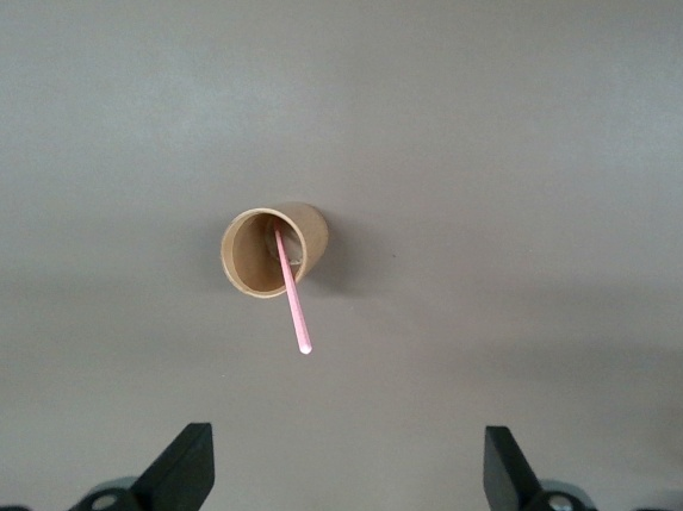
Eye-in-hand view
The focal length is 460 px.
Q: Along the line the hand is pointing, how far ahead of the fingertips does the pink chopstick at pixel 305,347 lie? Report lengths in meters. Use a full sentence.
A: The forward offset of the pink chopstick at pixel 305,347 from the gripper's fingertips along the approach axis is 0.199 meters.
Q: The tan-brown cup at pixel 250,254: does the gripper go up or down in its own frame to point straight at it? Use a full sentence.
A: To aim directly at the tan-brown cup at pixel 250,254, the end effector must shift, in its own frame, up.
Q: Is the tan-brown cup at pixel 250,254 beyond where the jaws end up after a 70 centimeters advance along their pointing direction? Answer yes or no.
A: no
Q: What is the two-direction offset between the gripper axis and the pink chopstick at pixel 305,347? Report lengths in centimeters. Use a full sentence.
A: Aligning the claw with the pink chopstick at pixel 305,347 in the gripper frame takes 4.9 centimeters left and 2.5 centimeters down.
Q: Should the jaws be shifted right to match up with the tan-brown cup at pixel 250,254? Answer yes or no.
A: no
